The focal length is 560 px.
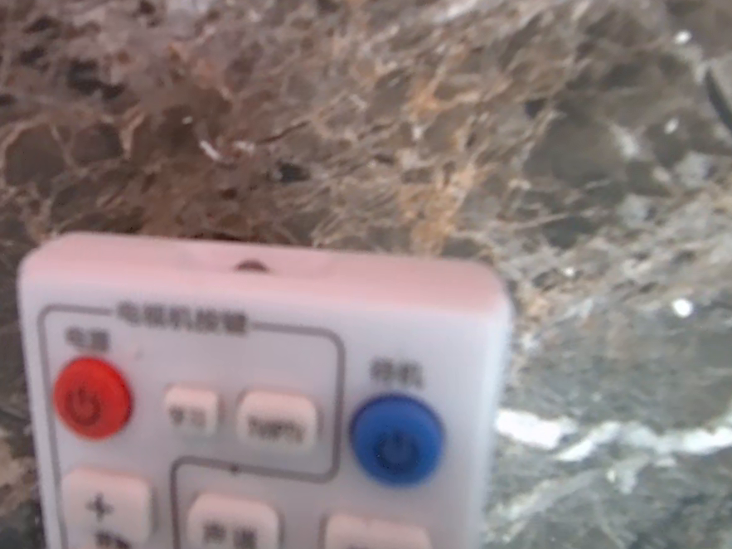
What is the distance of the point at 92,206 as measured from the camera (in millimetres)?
79

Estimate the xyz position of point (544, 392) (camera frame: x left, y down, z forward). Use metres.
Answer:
(-0.030, 0.019, 0.108)

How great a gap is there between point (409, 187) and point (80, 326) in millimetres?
55

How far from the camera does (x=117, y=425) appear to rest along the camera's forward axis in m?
0.057

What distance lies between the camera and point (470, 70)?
9.1cm

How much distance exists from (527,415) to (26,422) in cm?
8.7

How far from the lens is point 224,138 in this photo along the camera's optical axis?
0.270 ft

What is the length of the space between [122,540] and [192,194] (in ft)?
0.151

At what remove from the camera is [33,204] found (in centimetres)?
7.6

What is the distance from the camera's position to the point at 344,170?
0.291 feet

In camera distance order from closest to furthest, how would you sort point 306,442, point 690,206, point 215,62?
point 306,442 < point 215,62 < point 690,206

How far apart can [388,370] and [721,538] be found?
0.335 ft

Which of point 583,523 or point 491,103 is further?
point 583,523

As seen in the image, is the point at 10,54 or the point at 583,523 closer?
the point at 10,54

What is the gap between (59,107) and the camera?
7.4cm

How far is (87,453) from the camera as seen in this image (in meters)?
0.059

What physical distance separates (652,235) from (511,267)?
0.96 inches

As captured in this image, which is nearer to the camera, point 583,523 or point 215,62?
point 215,62

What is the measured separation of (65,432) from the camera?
0.058 m

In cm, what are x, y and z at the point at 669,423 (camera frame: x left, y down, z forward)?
(-5.3, 2.5, 11.7)

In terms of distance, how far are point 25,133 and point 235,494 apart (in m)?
0.057

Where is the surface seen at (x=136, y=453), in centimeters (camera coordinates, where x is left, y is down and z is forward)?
(2.6, 1.9, 5.9)

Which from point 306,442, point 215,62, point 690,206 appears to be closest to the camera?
point 306,442
